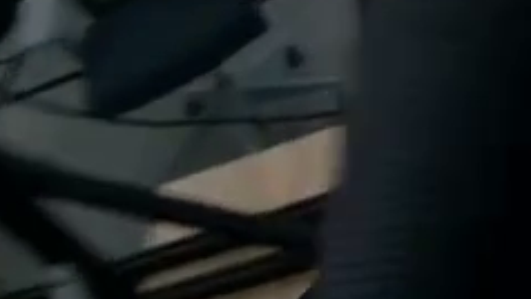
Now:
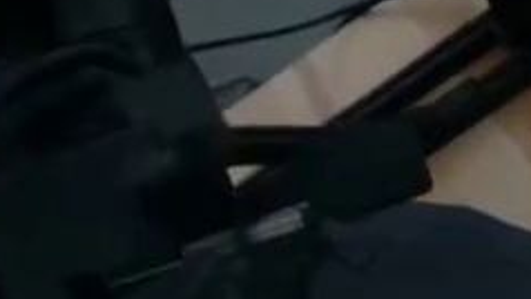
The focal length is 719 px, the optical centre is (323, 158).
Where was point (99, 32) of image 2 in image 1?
moved
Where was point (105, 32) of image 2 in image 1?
moved
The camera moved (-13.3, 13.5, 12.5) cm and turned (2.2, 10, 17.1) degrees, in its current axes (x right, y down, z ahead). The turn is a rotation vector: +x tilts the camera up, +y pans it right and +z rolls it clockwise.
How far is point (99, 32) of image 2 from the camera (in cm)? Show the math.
Match in image 1: it moved, so can't triangulate
Estimated depth ≈ 23.2 cm
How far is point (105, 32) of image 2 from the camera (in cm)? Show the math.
Match in image 1: it moved, so can't triangulate
Estimated depth ≈ 23.2 cm
